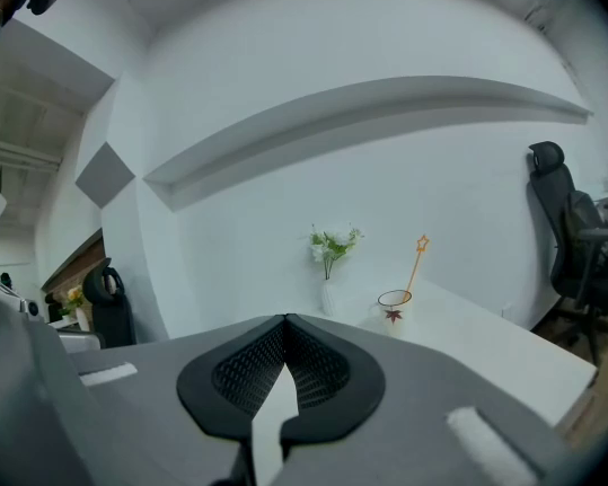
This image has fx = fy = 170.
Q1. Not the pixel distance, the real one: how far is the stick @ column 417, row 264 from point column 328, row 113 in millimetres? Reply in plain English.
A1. roughly 680 mm

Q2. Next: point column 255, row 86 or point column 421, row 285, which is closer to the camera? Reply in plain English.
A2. point column 255, row 86

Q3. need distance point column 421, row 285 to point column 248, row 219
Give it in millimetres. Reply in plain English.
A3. Roughly 731 mm.

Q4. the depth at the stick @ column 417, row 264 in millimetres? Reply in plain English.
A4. Depth: 605 mm.

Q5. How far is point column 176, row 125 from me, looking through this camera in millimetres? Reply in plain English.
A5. It's roughly 482 mm from the lens.

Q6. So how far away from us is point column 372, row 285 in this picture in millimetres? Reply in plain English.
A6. It's about 623 mm away.

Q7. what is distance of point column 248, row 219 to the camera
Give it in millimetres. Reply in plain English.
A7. 647 mm or so.

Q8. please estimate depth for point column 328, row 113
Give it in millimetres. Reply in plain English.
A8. Somewhere near 570 mm.

